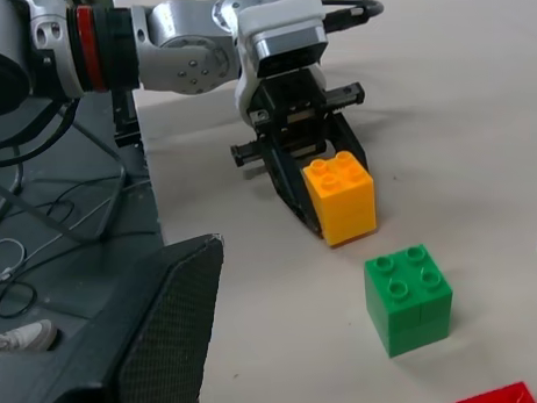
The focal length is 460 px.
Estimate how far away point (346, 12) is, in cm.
31.5
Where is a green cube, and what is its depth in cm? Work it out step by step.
Location: (407, 290)
Opposite edges: (393, 254), (425, 343)
Size in pixels = √((425 − 393)² + (343 − 254)²) = 95 px
Real size ≈ 4.4 cm
Depth = focal length × real size ÷ size in pixels = 460 × 4.4 ÷ 95 = 21.3 cm
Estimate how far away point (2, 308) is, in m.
1.27
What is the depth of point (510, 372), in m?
0.20
